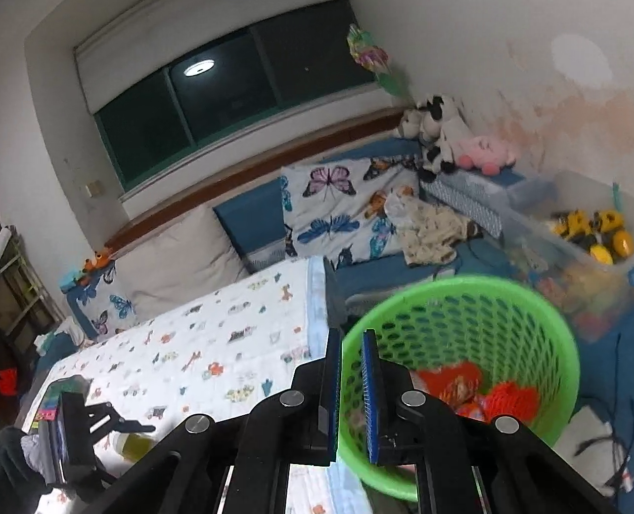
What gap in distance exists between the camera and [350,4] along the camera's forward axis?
1.620 metres

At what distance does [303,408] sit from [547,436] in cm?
22.3

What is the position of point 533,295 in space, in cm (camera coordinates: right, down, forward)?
(23.8, 4.2, 27.3)

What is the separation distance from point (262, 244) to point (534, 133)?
119.9 cm

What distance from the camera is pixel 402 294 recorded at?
382mm

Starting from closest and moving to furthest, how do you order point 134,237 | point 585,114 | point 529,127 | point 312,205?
point 585,114
point 529,127
point 312,205
point 134,237

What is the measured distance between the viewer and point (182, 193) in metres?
1.803

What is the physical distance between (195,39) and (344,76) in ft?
3.689

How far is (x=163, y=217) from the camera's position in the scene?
160.4 centimetres

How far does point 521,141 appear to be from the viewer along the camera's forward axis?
0.817m

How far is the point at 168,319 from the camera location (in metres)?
0.678

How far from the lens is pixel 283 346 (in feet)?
1.474

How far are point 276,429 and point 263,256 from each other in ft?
4.460

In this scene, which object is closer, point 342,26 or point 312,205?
point 312,205

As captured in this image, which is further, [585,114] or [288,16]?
[288,16]

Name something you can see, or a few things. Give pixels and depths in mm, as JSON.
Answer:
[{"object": "green basket", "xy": [560, 337], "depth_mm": 218}]

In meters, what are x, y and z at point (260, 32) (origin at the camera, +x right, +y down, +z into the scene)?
(-0.439, -1.560, 1.676)

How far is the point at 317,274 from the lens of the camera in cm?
59.6
